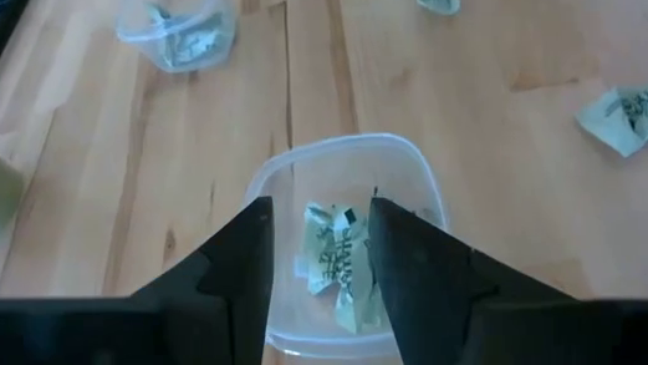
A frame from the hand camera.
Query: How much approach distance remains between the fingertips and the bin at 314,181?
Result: Approx. 0.124 m.
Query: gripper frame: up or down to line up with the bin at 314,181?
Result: Down.
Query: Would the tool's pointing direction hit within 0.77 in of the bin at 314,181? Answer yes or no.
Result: no
